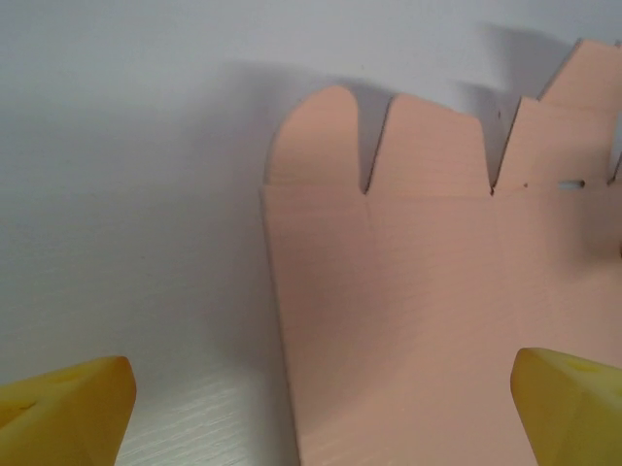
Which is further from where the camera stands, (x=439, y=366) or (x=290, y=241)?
(x=439, y=366)

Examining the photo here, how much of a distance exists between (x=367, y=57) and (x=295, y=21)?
0.038m

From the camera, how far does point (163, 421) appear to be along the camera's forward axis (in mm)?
113

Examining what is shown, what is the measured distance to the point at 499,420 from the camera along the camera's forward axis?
0.606 ft

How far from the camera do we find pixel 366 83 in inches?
6.86

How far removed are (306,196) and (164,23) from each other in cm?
7.8

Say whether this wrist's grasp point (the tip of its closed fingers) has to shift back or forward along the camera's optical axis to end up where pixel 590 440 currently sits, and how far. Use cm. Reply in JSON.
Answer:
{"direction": "back", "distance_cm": 2.6}

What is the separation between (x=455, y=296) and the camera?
0.182 m

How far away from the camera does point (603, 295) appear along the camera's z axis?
0.840 ft

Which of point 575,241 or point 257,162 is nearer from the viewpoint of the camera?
point 257,162

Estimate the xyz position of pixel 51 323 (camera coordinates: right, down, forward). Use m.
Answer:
(-0.070, 0.025, 0.103)

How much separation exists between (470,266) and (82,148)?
17.4 cm

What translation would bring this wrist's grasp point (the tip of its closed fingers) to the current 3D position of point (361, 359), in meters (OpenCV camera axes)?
(0.019, 0.015, 0.057)

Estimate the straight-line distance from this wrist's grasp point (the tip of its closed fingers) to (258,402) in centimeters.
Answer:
4.6

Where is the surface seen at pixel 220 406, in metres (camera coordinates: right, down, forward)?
(-0.028, 0.056, 0.122)

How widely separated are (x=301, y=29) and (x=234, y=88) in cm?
4.5

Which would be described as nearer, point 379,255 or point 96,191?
point 96,191

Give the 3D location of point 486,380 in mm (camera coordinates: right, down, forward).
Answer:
(87, 72, 184)

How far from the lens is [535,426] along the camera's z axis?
84 mm

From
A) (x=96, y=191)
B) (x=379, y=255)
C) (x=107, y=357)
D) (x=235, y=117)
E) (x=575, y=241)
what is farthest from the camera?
(x=575, y=241)

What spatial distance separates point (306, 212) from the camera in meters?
0.148

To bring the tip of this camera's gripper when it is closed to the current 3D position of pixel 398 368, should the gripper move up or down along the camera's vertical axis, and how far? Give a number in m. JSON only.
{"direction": "down", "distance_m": 0.022}

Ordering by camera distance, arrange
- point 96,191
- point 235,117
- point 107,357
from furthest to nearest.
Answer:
point 235,117
point 96,191
point 107,357

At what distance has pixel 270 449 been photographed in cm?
12.9

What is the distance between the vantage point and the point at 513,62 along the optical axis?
0.242 meters

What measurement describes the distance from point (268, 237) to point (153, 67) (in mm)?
69

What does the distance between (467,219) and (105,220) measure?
0.164 m
